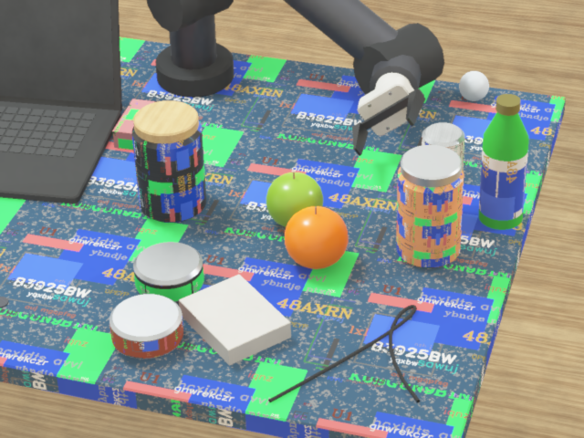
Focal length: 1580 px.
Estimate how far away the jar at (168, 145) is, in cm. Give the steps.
Real size ~ 15.6 cm
Endpoints: (164, 101), (175, 222)
Size in pixels = sqrt((175 - 164)**2 + (222 - 101)**2) = 121 px
Distance = focal length * real size / size in pixels = 1580 * 15.6 / 121 = 203.7 cm
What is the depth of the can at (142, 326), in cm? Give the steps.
Real size ~ 8.3 cm
Endpoints: (110, 330), (182, 322)
Size in pixels = sqrt((182 - 110)**2 + (330 - 322)**2) = 72 px
Distance = focal length * real size / size in pixels = 1580 * 8.3 / 72 = 182.1 cm
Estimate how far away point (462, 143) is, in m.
1.95
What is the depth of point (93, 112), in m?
2.25
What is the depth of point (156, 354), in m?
1.83
